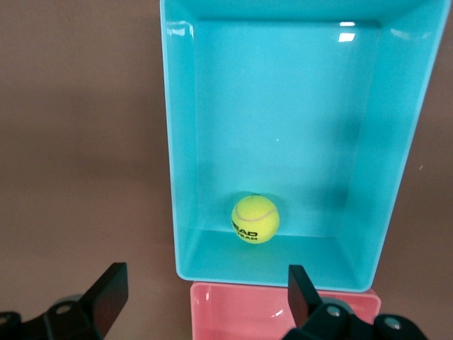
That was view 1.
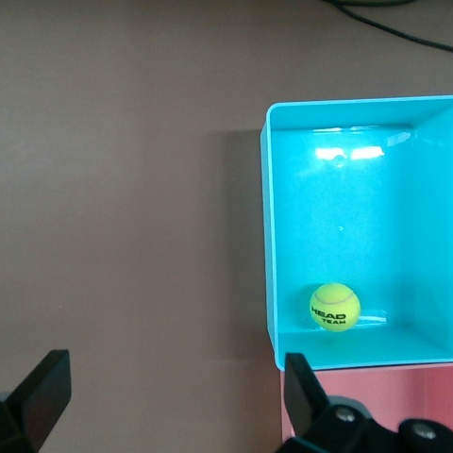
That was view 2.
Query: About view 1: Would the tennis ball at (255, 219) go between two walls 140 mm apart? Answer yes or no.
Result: Yes
